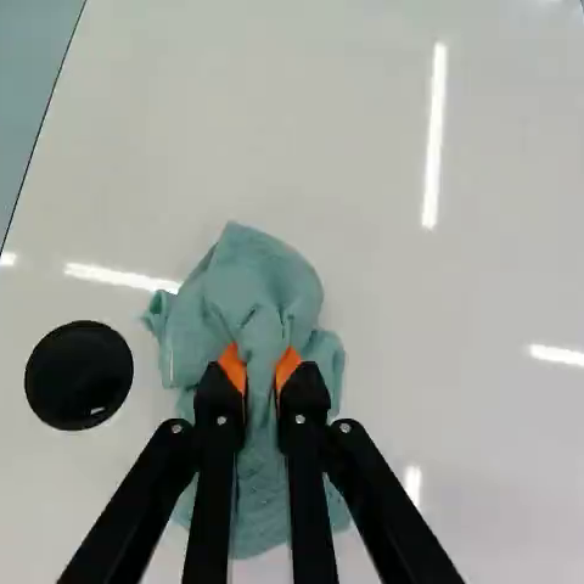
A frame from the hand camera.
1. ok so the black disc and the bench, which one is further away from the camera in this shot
the bench
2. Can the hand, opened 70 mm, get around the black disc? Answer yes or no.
no
